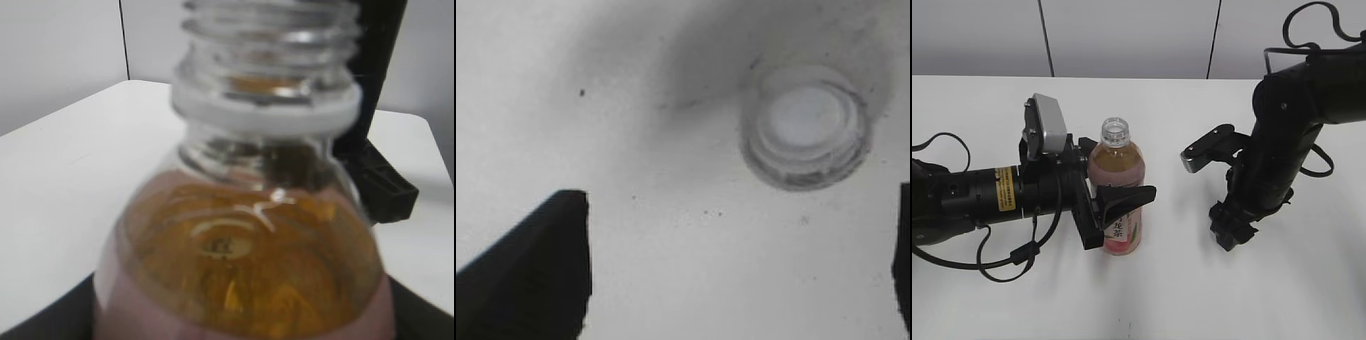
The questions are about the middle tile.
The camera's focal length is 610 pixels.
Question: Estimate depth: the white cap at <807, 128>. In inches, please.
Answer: About 5.6 inches.

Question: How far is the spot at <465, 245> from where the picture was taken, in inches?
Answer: About 6.6 inches.

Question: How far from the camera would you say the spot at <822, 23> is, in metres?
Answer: About 0.130 metres.

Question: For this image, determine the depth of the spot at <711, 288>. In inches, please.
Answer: About 6.6 inches.

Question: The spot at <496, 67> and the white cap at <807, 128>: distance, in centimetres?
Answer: About 7.3 centimetres.

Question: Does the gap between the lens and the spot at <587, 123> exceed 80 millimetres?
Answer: Yes.

